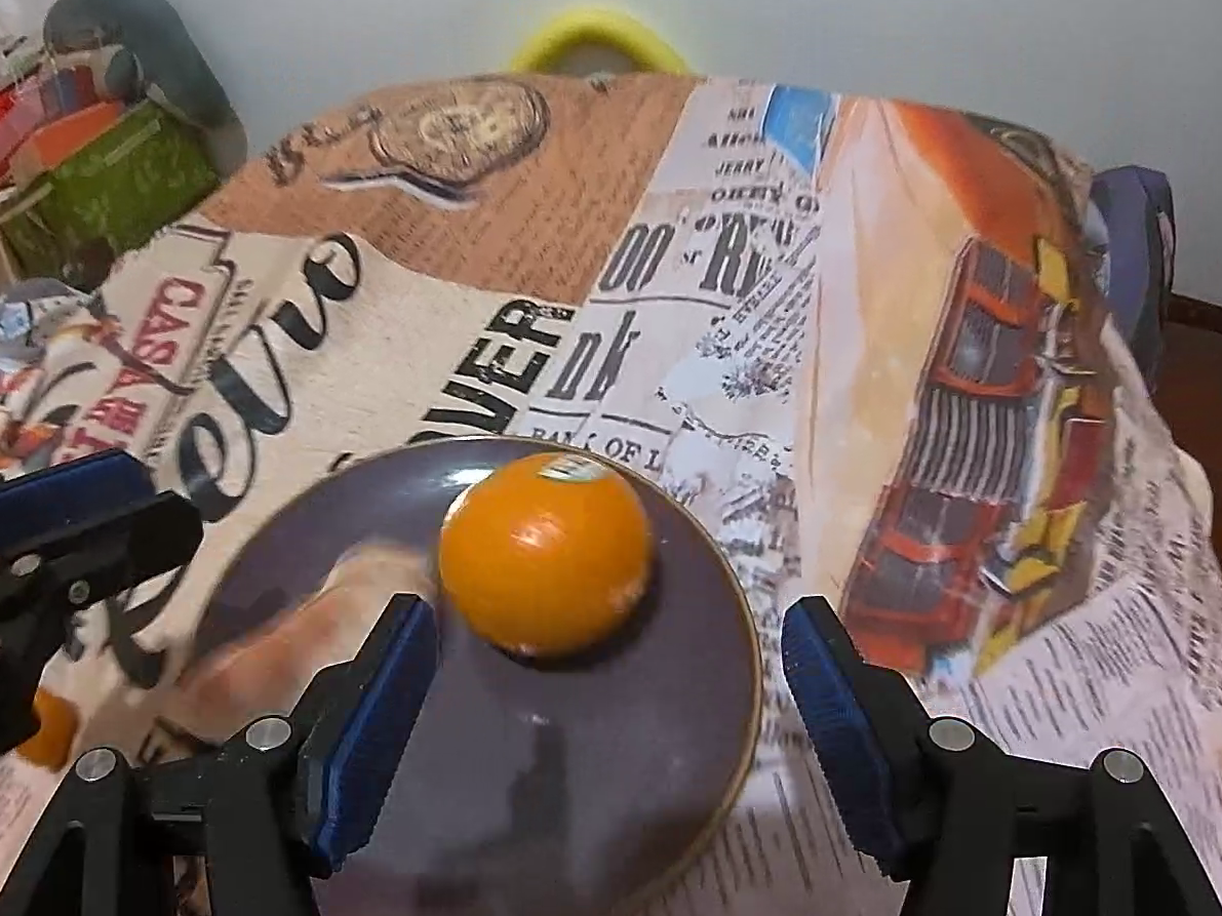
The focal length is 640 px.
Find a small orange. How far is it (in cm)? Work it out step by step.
Location: (547, 549)
Edges: (458, 607), (641, 502)
Size in the image = √((641 - 458)² + (607 - 502)²) = 211 px
True size ≈ 6.4 cm
Depth = focal length × true size / size in the image = 640 × 6.4 / 211 = 19.4 cm
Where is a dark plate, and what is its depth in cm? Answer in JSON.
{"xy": [547, 798], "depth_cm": 17.1}
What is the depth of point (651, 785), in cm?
16.8
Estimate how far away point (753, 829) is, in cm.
16.1
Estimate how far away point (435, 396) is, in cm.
29.6
